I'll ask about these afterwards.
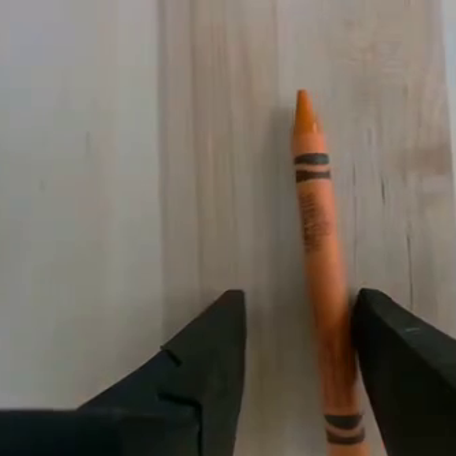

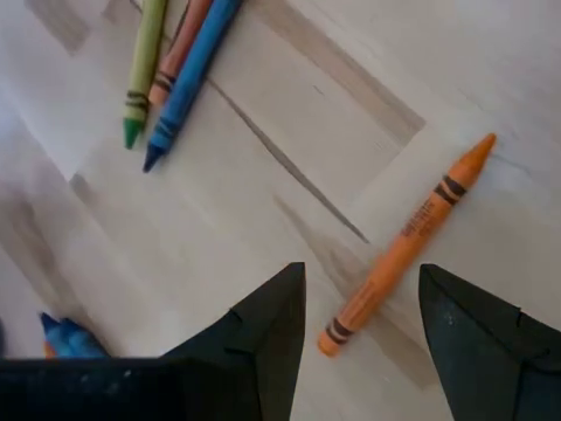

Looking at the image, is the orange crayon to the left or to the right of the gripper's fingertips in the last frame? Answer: right
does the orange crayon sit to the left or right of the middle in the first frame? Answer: right
